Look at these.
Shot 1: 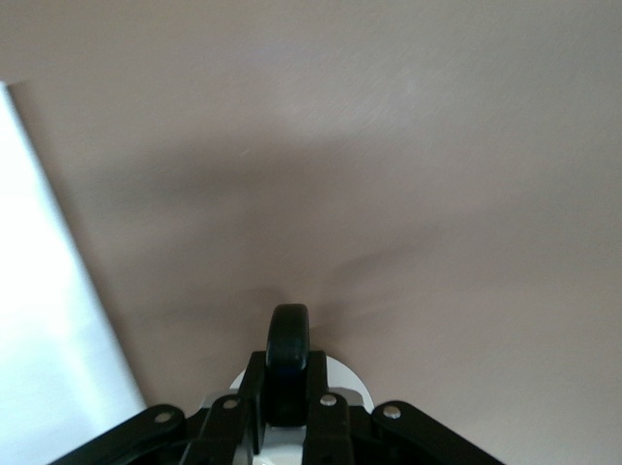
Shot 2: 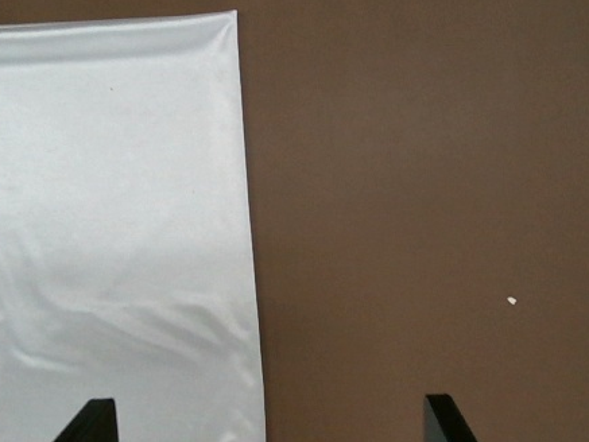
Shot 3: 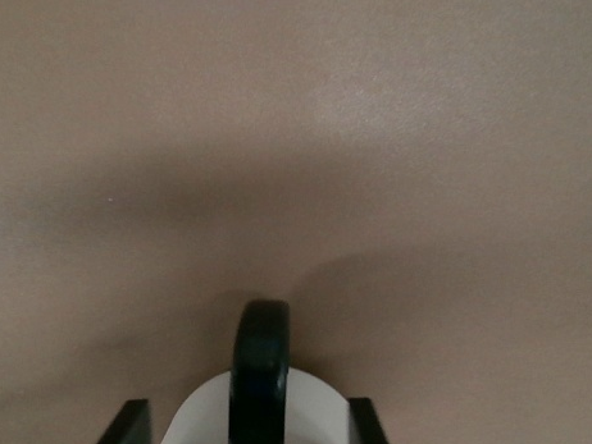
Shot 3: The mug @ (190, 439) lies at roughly 15.4 cm from the camera.
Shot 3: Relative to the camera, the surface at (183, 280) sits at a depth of 20.3 cm.
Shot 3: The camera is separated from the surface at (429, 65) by 18.9 cm.
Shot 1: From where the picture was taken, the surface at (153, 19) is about 18.2 cm away.
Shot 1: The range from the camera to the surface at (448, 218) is 20.4 cm.
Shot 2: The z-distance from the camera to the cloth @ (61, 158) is 60.2 cm.
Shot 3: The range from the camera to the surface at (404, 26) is 18.7 cm.
